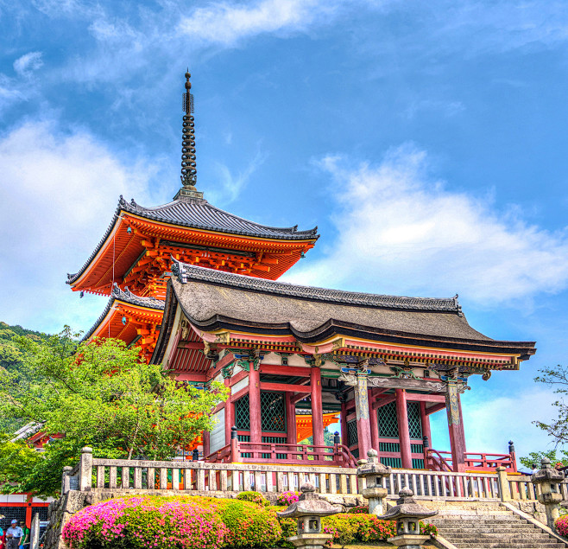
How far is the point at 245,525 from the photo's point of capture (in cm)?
1470

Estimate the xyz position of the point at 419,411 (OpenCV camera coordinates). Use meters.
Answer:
(4.95, 4.97, 26.20)

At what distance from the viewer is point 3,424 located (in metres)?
59.4

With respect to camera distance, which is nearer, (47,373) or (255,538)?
(255,538)

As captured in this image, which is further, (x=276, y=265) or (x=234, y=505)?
(x=276, y=265)

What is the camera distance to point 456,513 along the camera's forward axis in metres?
18.6

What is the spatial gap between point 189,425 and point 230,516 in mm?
4351

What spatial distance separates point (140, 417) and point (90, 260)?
21002 millimetres

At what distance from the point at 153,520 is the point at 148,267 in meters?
22.5

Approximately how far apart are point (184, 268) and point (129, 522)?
12.9 meters

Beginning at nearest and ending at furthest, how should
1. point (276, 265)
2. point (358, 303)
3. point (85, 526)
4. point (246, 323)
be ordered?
point (85, 526)
point (246, 323)
point (358, 303)
point (276, 265)

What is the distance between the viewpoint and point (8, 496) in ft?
103

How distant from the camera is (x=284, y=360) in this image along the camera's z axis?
22328mm

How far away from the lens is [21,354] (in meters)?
23.3

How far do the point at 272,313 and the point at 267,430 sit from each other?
3.85m

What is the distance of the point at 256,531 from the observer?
14.8m

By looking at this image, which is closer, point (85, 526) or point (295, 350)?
point (85, 526)

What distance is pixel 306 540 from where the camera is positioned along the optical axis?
14039 millimetres

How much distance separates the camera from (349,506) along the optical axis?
57.8 feet

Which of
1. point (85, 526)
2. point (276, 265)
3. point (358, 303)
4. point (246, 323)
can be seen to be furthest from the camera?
point (276, 265)

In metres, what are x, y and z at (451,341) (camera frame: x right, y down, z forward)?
(5.33, 2.14, 22.81)

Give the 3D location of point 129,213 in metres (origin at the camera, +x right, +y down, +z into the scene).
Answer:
(-6.84, -2.72, 31.94)

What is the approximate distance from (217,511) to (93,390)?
260 inches
